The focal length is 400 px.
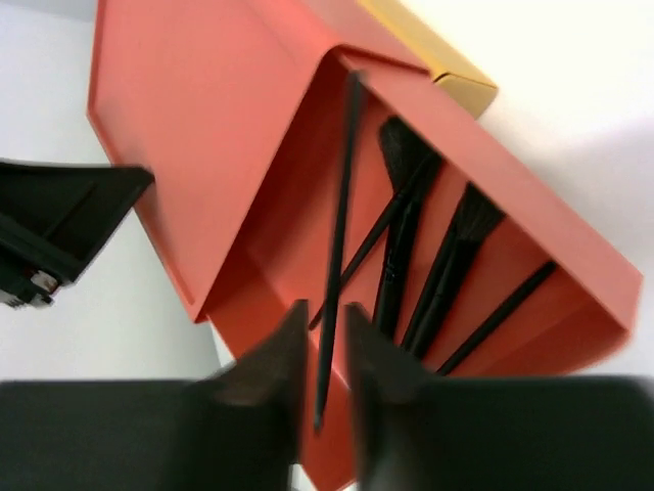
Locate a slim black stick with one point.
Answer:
[339,246]

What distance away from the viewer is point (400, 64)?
0.540 feet

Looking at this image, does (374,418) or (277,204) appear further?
(277,204)

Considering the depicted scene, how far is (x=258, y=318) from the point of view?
27.6 cm

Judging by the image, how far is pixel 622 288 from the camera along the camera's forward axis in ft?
0.40

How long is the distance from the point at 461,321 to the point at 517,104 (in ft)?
0.43

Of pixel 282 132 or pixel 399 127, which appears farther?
pixel 399 127

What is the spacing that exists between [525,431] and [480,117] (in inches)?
9.77

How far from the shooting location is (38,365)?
0.49m

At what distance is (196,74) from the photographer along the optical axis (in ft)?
0.65

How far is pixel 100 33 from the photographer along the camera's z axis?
262mm

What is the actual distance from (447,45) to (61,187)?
23.9 cm

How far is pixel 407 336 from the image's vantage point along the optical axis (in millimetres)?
219

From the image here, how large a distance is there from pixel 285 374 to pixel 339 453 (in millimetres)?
176

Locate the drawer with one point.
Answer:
(572, 276)

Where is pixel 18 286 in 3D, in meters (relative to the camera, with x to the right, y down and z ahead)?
(-0.152, 0.018, 0.191)

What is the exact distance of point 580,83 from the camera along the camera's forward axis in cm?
20.9

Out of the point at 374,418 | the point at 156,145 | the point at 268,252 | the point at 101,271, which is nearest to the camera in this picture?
the point at 374,418

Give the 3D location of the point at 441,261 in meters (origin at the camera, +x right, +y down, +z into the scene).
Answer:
(0.052, 0.005, 0.193)
